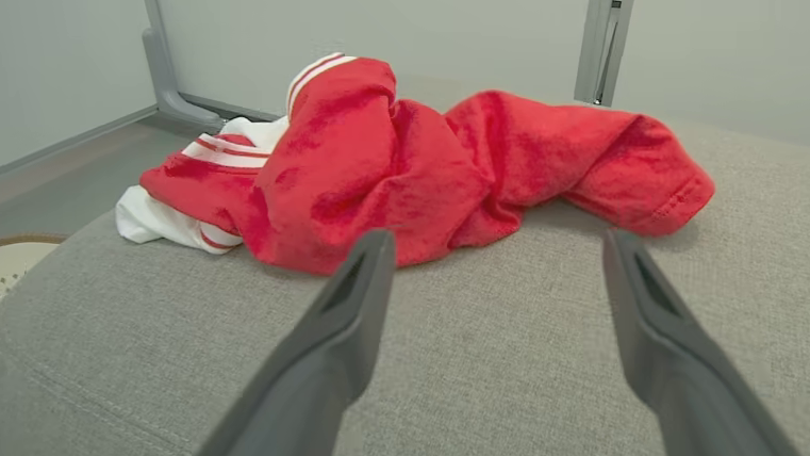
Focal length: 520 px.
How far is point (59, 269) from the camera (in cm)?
31.9
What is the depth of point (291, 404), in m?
0.069
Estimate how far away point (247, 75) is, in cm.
106.4
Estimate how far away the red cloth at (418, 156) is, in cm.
30.9
